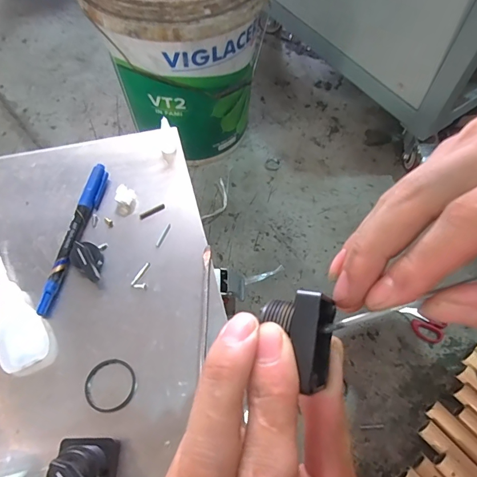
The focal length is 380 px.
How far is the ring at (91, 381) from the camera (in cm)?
26.0
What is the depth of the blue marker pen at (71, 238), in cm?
30.8
